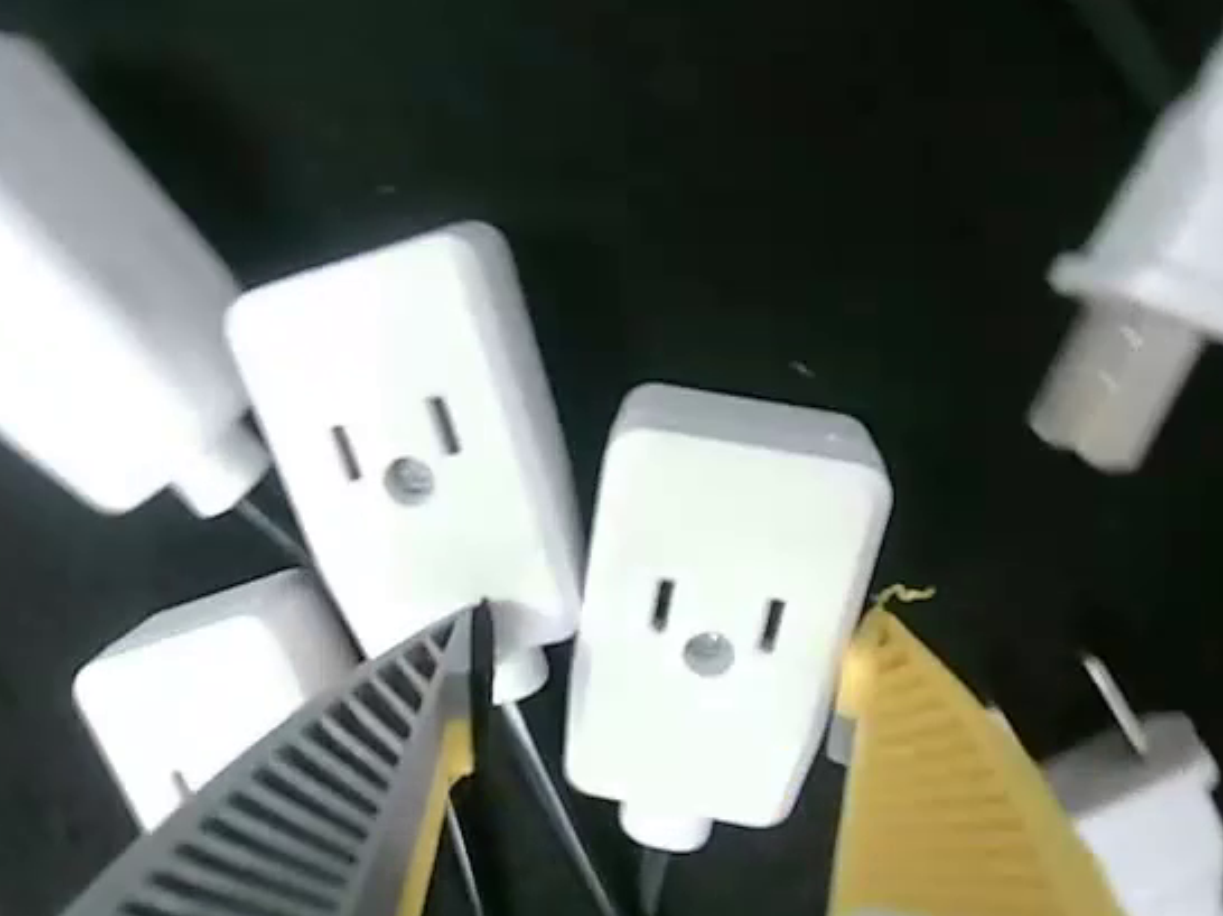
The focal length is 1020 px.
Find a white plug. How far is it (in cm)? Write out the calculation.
Pixel: (742, 507)
Endpoints: (584, 604), (845, 646)
Size in pixels = √((845 - 584)² + (646 - 604)²) = 264 px
Physical size ≈ 3.1 cm
Depth = focal length × physical size / size in pixels = 1020 × 3.1 / 264 = 12.0 cm
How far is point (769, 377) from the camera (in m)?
0.128
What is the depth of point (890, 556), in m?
0.133
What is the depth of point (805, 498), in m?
0.114
